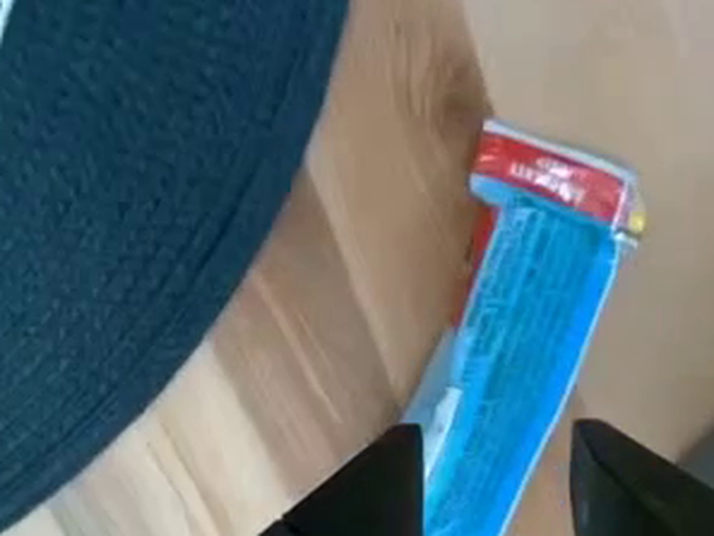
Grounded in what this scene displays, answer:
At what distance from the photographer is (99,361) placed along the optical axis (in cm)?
18.4

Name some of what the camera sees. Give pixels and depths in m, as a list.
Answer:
- blue-and-white granola bar (520, 368): 0.166 m

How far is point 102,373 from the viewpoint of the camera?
0.605ft

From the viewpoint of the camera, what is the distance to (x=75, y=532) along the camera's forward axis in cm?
19.2

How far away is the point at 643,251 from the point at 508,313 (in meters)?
0.044

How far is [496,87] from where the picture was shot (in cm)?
17.7

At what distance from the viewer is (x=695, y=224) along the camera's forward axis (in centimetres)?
18.5

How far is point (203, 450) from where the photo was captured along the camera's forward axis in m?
0.189

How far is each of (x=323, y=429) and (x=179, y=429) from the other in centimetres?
3.4

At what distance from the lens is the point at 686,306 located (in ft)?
0.617

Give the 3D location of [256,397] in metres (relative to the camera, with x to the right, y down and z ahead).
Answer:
(-0.024, 0.031, 0.188)

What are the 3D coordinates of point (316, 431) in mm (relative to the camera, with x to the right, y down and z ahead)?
(-10, 40, 190)

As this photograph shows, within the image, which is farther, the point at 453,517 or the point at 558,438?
the point at 558,438

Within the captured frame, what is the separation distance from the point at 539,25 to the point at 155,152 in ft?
0.293

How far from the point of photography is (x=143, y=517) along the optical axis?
192 mm
